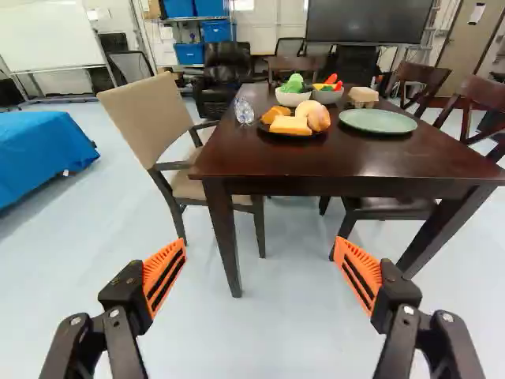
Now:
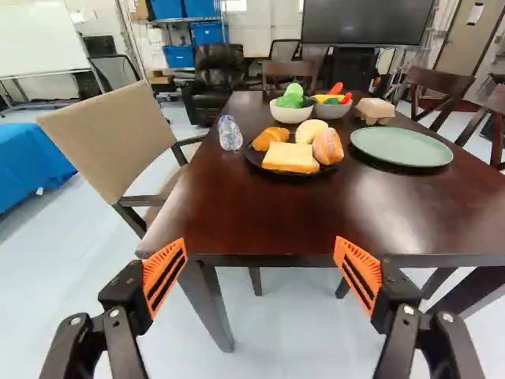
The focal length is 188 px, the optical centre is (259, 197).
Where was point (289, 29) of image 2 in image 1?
[294, 28]
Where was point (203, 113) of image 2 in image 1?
[212, 107]
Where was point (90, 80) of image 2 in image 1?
[103, 75]
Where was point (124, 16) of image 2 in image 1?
[137, 15]
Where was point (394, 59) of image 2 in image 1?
[396, 58]
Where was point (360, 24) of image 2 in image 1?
[362, 23]
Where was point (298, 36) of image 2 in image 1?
[303, 35]
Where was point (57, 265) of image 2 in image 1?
[86, 234]
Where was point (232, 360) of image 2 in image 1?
[240, 304]
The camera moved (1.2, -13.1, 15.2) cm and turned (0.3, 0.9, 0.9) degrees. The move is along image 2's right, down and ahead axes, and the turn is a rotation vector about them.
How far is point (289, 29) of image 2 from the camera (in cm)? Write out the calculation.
Match in image 1: (294, 28)
Lens distortion: small
Without the rotation = (294, 28) rotated by (-0.3, -0.9, -0.9) degrees = (288, 30)
Shift in x = 288 - 289 = -1 px, too small to triangulate
Depth by eye ≈ 328.9 cm
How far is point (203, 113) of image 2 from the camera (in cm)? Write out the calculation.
Match in image 1: (212, 107)
Lens distortion: small
Without the rotation = (212, 107) rotated by (-0.3, -0.9, -0.9) degrees = (208, 109)
Shift in x = 208 - 203 = 5 px, too small to triangulate
Depth by eye ≈ 257.5 cm
